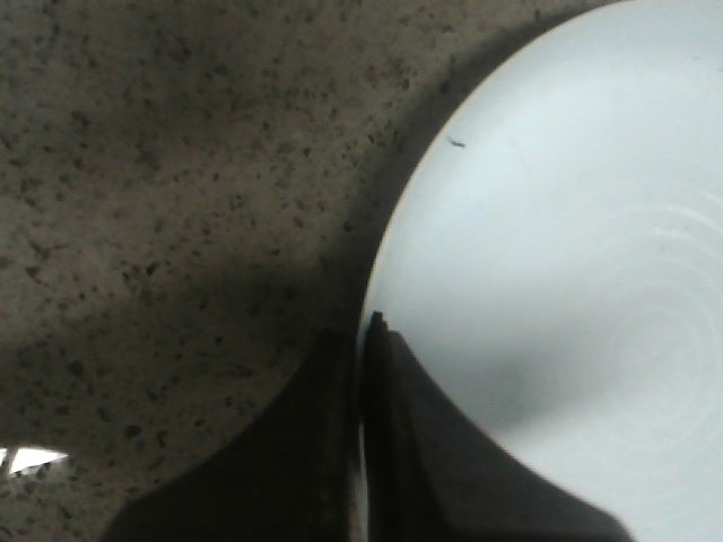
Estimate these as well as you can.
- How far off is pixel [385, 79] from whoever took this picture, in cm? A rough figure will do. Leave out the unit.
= 13
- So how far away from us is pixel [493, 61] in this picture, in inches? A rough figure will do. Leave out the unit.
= 6
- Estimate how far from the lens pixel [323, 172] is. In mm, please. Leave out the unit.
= 131
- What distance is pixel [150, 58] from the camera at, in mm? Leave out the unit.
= 120
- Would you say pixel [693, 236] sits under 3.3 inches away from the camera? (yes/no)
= no
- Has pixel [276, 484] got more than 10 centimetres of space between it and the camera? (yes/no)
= no
